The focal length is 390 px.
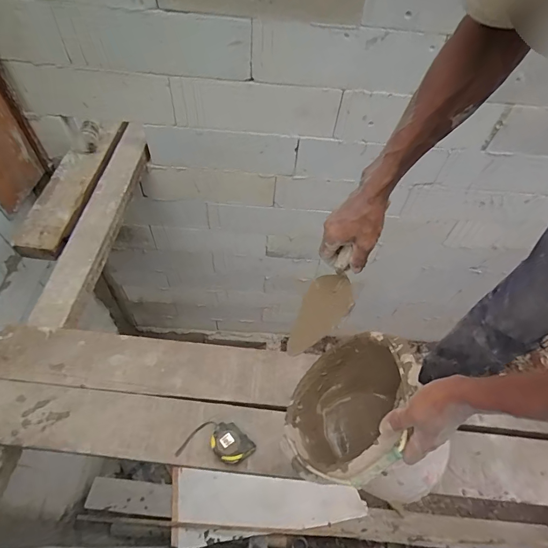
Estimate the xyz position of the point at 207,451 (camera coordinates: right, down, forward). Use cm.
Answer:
(-16.0, 42.6, 93.5)

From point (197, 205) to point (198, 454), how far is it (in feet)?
4.306

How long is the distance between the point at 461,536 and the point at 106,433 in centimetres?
233.9

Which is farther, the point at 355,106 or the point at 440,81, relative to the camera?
the point at 355,106

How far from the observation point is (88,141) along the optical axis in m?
1.632

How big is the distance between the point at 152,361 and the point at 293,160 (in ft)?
3.285

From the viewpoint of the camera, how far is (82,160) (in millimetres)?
1615

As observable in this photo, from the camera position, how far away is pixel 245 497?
7.731 ft

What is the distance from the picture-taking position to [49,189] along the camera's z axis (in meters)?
1.523

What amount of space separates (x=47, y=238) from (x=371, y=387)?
1255 millimetres

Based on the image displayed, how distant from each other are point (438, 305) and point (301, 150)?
1576 mm

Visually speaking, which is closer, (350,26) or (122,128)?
(350,26)

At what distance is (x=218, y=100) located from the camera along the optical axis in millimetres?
1443

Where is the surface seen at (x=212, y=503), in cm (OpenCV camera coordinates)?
(-36.0, 134.8, 228.7)

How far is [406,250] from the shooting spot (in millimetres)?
2131

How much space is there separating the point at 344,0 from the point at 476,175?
91.8 centimetres

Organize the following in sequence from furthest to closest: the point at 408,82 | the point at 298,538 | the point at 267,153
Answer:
the point at 298,538 > the point at 267,153 > the point at 408,82

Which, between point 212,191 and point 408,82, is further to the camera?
point 212,191

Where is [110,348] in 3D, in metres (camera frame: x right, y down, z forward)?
(-0.446, 0.203, 1.065)

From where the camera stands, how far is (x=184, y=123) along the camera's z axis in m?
1.554

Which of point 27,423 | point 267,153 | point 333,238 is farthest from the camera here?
point 267,153

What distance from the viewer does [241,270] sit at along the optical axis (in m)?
2.426

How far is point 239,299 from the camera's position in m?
2.651
